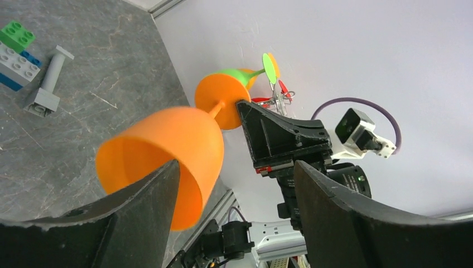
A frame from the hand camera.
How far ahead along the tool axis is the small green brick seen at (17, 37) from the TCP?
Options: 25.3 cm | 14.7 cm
25.3 cm
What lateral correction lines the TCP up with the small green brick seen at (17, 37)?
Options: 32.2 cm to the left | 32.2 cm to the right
32.2 cm to the left
